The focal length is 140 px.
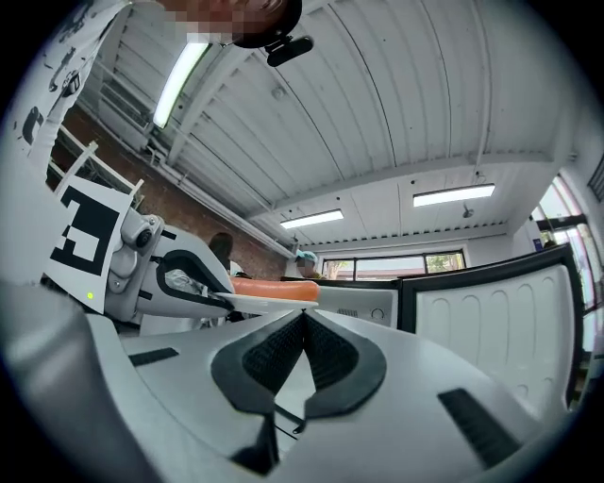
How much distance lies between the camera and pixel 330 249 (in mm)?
3789

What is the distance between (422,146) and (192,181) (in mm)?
3869

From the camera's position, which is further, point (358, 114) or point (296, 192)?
point (296, 192)

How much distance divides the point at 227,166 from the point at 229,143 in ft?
1.521

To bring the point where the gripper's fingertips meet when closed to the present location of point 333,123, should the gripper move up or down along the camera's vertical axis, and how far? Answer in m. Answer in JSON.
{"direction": "up", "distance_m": 1.326}

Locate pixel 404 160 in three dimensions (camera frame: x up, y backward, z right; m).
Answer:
(1.003, -1.428, 1.282)

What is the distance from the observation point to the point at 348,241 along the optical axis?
141.21 inches

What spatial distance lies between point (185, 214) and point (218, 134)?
1586mm

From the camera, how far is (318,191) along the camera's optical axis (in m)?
2.138

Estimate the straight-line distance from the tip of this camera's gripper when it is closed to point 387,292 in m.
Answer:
0.330

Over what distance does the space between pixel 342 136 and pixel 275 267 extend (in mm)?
3502

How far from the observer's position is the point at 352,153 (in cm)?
155.1

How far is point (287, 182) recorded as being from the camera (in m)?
2.198

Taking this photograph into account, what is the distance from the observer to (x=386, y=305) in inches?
18.22

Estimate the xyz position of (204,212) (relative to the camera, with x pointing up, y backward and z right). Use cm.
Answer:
(56.0, -251.8, -198.7)

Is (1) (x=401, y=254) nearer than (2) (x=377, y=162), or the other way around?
(2) (x=377, y=162)

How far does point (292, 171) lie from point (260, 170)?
518 millimetres

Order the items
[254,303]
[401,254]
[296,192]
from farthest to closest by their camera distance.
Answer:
1. [401,254]
2. [296,192]
3. [254,303]

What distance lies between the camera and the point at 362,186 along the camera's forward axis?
173.3cm

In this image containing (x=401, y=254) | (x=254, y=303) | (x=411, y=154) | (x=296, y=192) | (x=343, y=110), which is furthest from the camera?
(x=401, y=254)

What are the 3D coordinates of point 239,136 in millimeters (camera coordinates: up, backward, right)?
(1380, -1545, -839)

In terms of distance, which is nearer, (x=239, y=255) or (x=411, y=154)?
(x=411, y=154)

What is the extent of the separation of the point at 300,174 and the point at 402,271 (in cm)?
304.8

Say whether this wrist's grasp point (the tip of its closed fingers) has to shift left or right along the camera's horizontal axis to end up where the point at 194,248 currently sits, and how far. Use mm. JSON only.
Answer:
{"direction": "left", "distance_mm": 109}

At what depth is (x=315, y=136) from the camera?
4.753 ft

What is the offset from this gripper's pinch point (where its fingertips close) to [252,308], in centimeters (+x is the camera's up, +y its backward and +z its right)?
(-2.5, -4.4, -5.1)

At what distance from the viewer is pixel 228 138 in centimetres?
156.9
